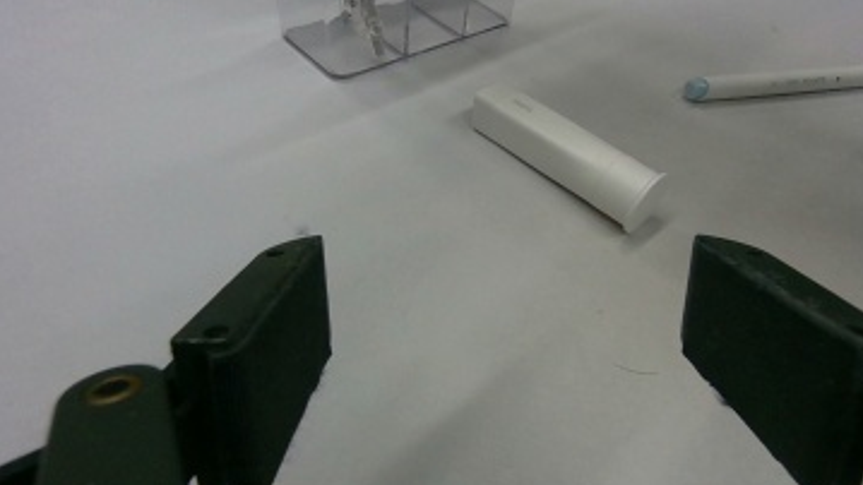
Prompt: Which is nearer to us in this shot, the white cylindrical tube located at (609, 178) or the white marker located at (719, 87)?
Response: the white cylindrical tube

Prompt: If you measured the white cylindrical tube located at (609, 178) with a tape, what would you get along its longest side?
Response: 9.1 cm

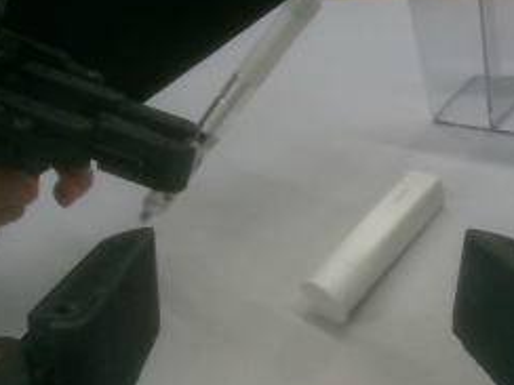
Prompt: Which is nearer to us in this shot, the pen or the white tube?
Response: the pen

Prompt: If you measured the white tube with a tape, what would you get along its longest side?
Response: 9.0 cm

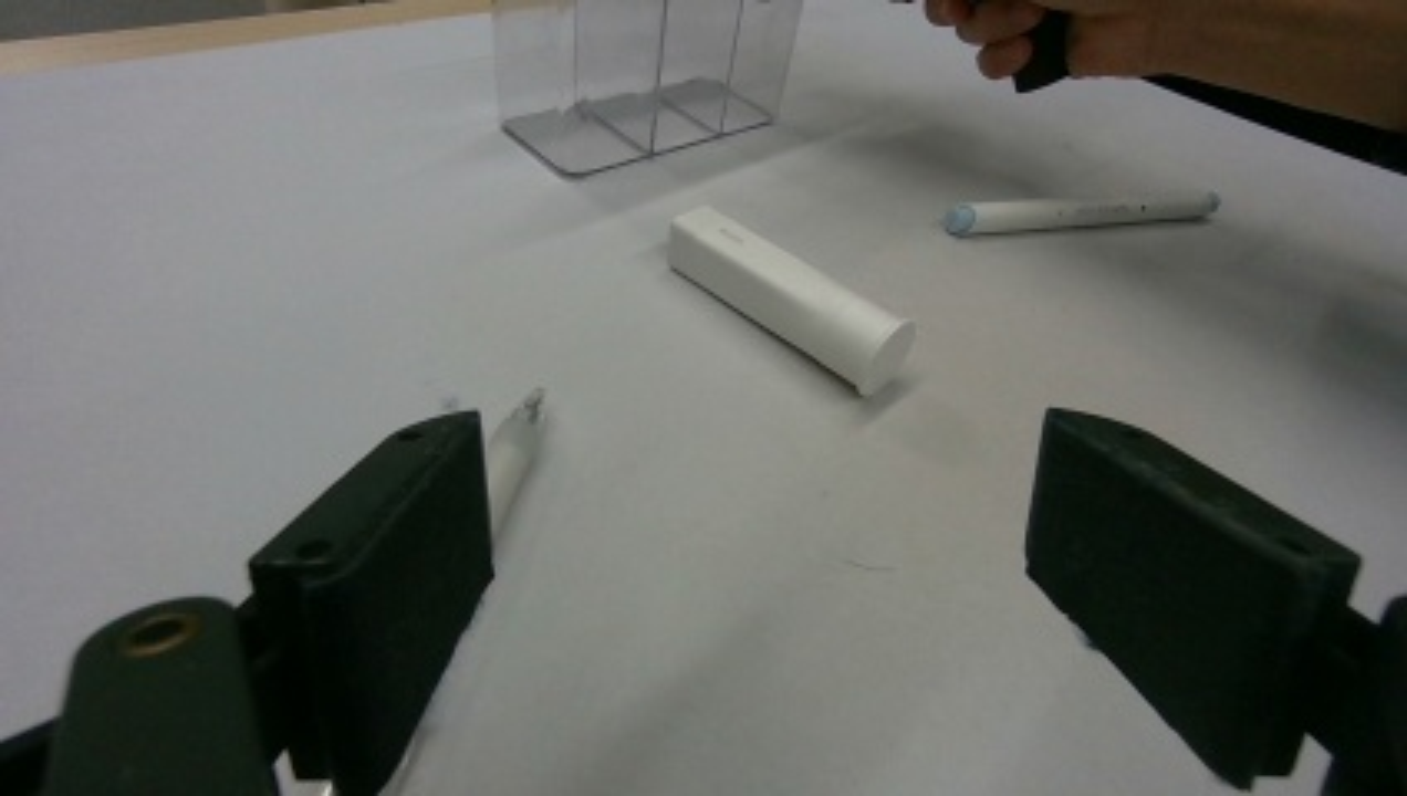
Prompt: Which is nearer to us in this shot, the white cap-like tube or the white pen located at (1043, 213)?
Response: the white cap-like tube

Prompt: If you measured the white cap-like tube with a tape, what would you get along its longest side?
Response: 9.1 cm

